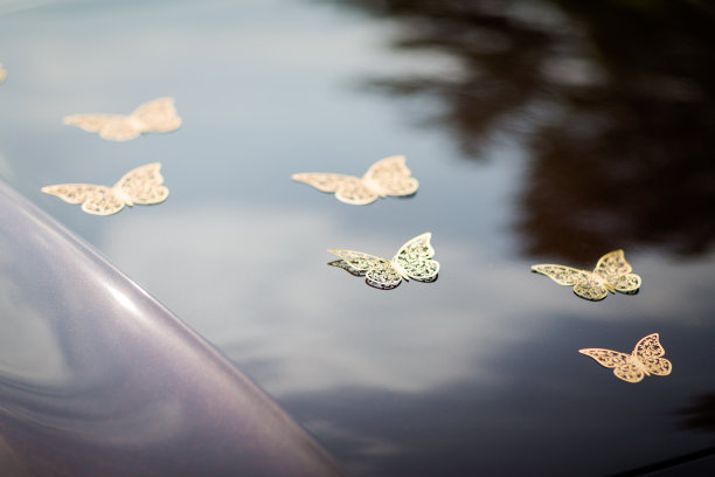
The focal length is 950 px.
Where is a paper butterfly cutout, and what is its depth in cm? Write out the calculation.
Pixel: (116, 194)
Opposite edges: (42, 191), (165, 187)
Size in the image = sqrt((165 - 42)^2 + (191 - 187)^2) = 123 px
Physical size: about 9.0 cm
Distance from the camera = focal length * physical size / size in the image = 950 * 9.0 / 123 = 69.5 cm
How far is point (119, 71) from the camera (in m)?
0.84
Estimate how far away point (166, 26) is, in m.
0.90
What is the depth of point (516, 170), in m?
0.74
